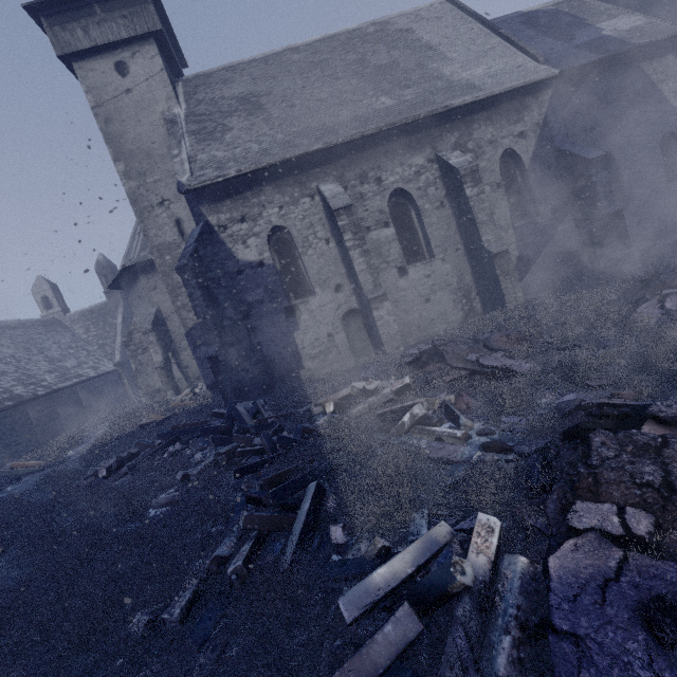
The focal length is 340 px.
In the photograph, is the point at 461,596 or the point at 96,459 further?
the point at 96,459

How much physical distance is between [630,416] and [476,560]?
2042 millimetres

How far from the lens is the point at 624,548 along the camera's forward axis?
7.31 feet

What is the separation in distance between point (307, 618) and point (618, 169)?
17486mm

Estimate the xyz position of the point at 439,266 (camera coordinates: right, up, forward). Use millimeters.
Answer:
(3605, 2585, 12078)

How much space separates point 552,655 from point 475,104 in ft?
47.3

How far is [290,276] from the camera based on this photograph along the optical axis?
11.8 meters

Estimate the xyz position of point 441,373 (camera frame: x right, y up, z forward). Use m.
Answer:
(2.10, -0.72, 6.88)

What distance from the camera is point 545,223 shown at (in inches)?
490

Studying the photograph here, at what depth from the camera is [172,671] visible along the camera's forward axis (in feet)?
9.07

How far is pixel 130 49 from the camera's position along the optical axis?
41.1 ft

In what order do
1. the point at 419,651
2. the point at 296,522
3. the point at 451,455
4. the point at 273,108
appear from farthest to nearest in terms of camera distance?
the point at 273,108
the point at 451,455
the point at 296,522
the point at 419,651

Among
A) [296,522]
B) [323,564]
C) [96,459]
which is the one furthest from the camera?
[96,459]

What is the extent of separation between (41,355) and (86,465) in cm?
1694

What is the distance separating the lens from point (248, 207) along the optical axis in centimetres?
1110

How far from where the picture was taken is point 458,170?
35.4ft

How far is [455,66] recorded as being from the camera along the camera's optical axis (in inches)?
497

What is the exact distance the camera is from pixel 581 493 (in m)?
2.61

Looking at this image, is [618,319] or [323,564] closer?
[323,564]

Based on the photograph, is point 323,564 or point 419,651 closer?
point 419,651

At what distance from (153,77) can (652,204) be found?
1980 centimetres

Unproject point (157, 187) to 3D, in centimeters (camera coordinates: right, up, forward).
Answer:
(-694, 577, 1295)

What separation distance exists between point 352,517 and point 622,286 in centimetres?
861
